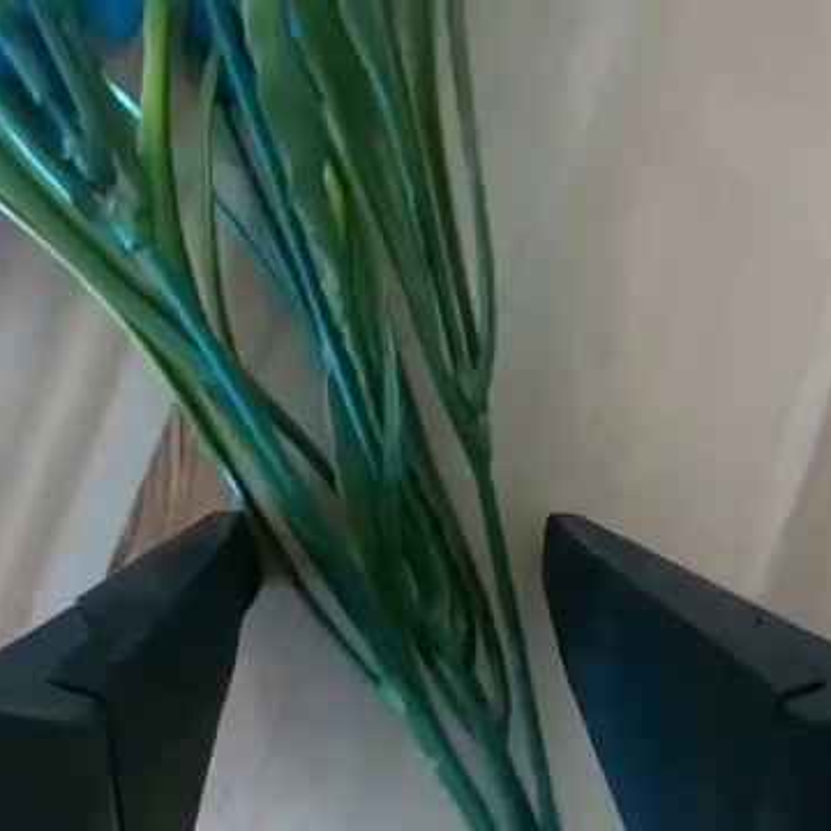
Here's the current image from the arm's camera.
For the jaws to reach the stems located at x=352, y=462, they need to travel eight millimetres to the left, seventeen millimetres up and seven millimetres back.
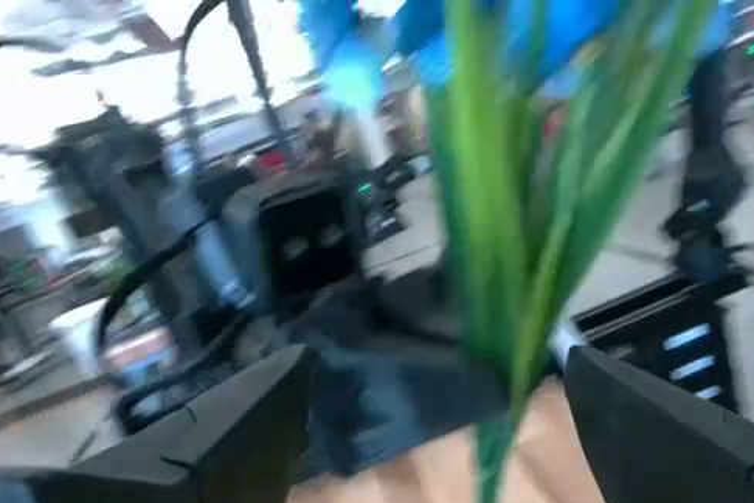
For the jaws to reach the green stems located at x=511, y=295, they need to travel nineteen millimetres to the right, eight millimetres up and twenty-five millimetres forward.
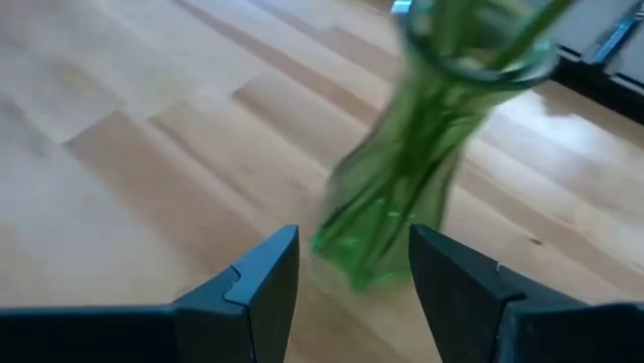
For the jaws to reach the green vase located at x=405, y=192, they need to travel twenty-two millimetres to the right, four millimetres up and thirty-one millimetres forward.
